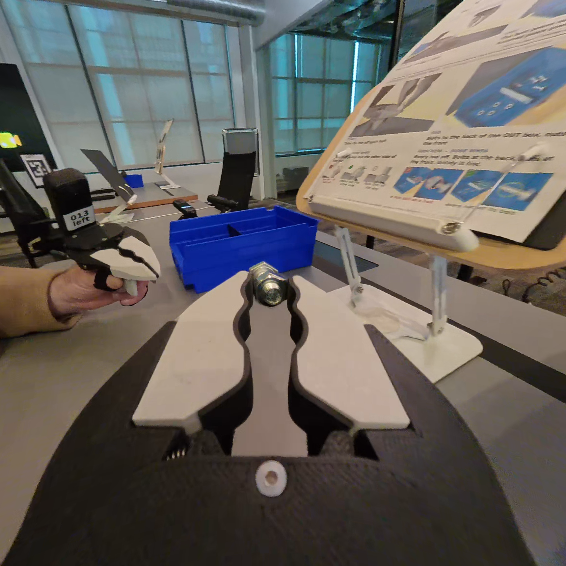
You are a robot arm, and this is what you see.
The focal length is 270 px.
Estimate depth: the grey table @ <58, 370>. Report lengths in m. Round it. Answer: 0.33 m
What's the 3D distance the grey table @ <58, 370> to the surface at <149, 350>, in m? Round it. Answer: 0.37 m
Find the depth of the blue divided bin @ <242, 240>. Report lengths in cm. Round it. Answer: 50 cm
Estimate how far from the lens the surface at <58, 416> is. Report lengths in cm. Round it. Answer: 27 cm
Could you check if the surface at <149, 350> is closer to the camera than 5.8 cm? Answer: no
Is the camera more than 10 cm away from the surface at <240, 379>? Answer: no
